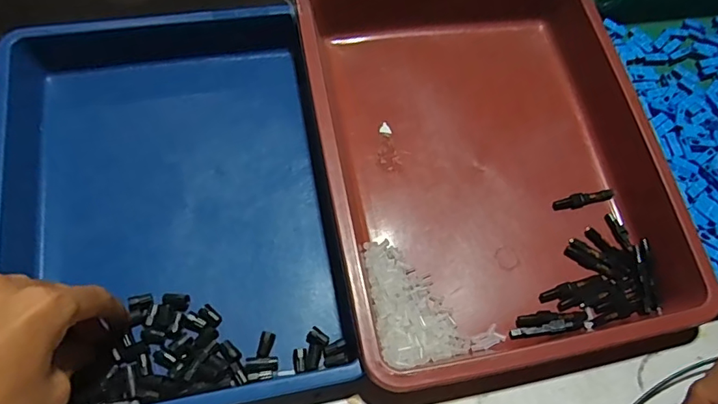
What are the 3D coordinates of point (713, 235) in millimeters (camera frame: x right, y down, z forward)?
(294, 27, 380)

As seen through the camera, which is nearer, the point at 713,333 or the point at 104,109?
the point at 713,333

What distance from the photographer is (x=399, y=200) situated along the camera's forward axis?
414 millimetres

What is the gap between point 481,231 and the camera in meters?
0.403

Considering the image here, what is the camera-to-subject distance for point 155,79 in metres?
0.462

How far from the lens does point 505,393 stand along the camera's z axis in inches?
12.82

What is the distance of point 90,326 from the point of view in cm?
34.3

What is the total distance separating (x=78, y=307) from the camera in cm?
28.4

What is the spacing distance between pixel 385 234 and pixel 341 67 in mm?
168

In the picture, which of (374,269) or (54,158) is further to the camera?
(54,158)

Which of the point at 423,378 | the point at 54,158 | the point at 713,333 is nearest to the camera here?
the point at 423,378

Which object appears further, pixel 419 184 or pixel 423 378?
pixel 419 184

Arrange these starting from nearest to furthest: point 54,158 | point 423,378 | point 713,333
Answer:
point 423,378, point 713,333, point 54,158

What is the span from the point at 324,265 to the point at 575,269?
0.203 m

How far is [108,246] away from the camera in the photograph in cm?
38.9

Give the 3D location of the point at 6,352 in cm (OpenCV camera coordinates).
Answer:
(-16.5, 7.3, 24.8)

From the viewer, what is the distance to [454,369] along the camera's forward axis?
0.307 metres

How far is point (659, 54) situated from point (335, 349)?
0.428 meters

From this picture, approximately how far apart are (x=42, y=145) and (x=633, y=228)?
481 millimetres

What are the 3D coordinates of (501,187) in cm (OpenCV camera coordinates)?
(12.4, -1.2, 42.1)

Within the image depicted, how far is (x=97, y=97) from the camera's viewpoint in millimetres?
451

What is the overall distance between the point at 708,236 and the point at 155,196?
44.7cm

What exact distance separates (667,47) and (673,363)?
0.325 m
